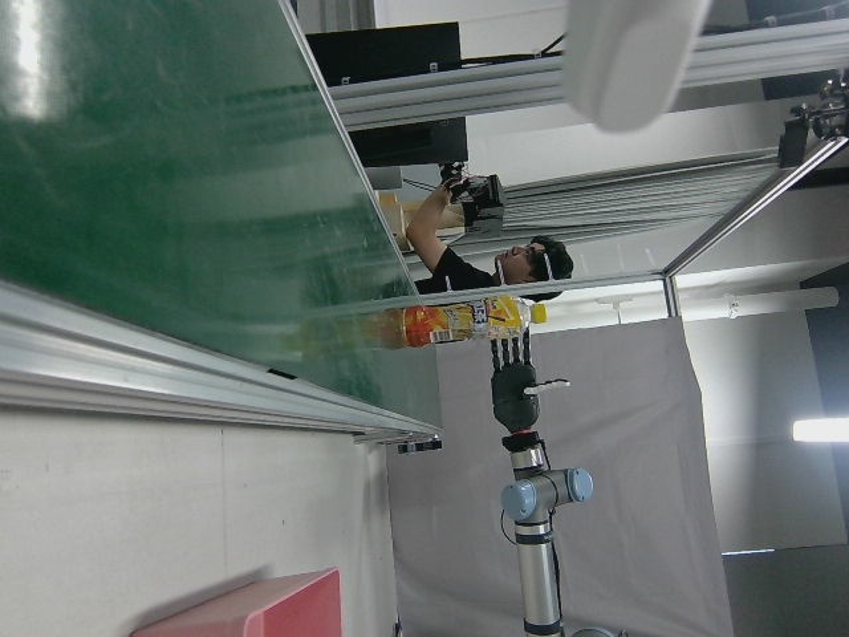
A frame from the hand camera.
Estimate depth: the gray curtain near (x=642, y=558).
around 172 centimeters
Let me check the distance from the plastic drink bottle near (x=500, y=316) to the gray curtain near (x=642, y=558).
around 109 centimeters
